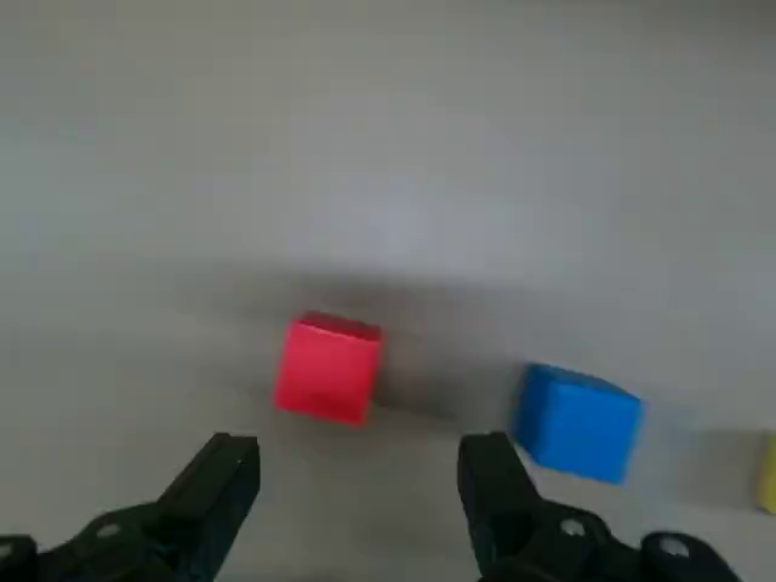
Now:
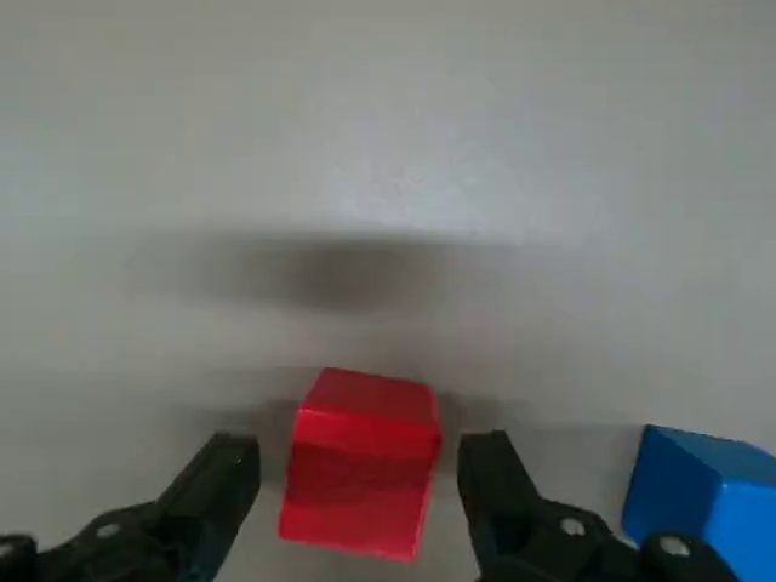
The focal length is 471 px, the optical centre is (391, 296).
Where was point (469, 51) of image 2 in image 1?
[416, 106]
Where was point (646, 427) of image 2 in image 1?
[530, 363]
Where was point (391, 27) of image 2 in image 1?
[366, 89]
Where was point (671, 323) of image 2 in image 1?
[547, 291]
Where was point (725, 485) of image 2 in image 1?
[561, 386]
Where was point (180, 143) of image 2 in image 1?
[225, 156]
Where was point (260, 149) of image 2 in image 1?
[277, 163]
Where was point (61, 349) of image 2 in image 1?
[136, 289]
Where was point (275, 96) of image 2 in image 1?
[289, 129]
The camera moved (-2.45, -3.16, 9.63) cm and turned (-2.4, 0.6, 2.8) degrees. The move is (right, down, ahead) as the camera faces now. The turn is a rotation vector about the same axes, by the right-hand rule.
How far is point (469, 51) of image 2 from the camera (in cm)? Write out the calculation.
Match in image 1: (416, 106)
Lens distortion: small
With the camera's turn undone = (416, 106) rotated by (2.4, -0.6, -2.8) degrees = (402, 82)
Parallax in x = 402 - 469 = -67 px
Pixels from centre = 402 - 391 = 11 px
Depth = (focal length · move right - pixels from centre · move ahead) / parallax = (471 · (-2.45) - 11 · 9.63) / (-67) = (-1153.95 - 105.93) / (-67) = -1259.88 / (-67) = 18.8 cm
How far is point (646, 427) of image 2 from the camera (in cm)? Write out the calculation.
Match in image 1: (530, 363)
Lens distortion: small
With the camera's turn undone = (530, 363) rotated by (2.4, -0.6, -2.8) degrees = (527, 336)
Parallax in x = 527 - 646 = -119 px
Pixels from centre = 527 - 391 = 136 px
Depth = (focal length · move right - pixels from centre · move ahead) / parallax = (471 · (-2.45) - 136 · 9.63) / (-119) = (-1153.95 - 1309.68) / (-119) = -2463.63 / (-119) = 20.7 cm
